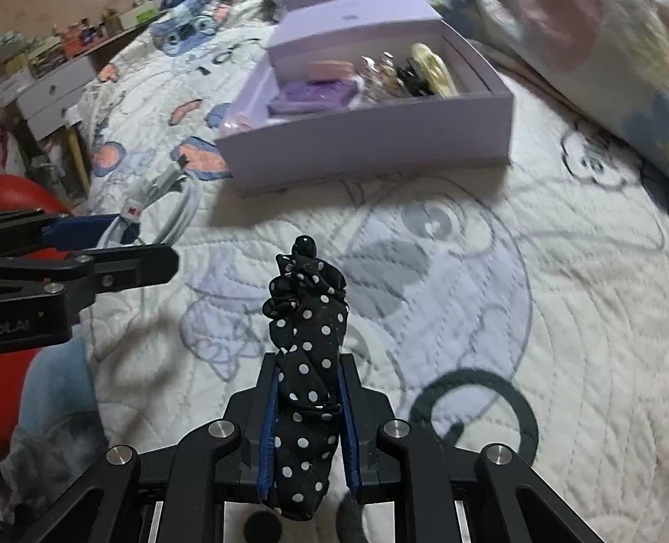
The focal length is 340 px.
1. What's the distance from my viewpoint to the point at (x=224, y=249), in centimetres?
Approximately 23.9 centimetres
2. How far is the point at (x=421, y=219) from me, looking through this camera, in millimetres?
Approximately 219 millimetres
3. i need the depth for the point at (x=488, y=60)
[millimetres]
Approximately 346 millimetres
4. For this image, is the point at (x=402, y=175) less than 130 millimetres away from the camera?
No
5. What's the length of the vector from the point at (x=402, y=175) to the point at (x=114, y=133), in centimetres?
Approximately 46.1 centimetres
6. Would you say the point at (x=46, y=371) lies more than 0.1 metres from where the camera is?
Yes
